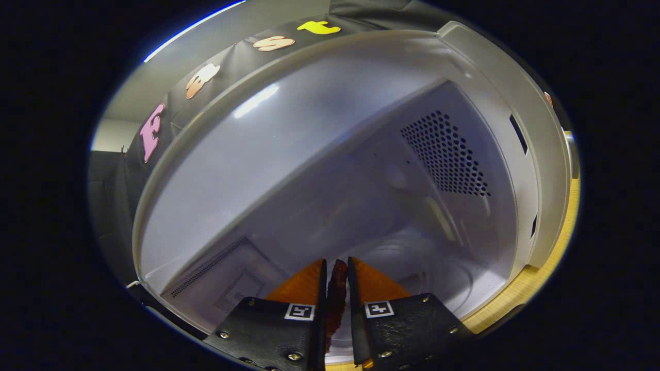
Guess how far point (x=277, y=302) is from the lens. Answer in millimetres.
The estimated depth of point (x=277, y=302) from the camera is 64 millimetres.
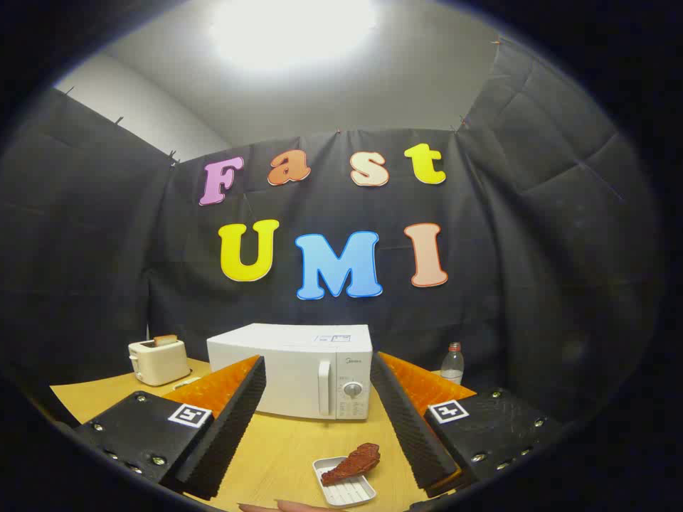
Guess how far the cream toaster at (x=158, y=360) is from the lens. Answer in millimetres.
The estimated depth of the cream toaster at (x=158, y=360) from the camera is 493 millimetres.
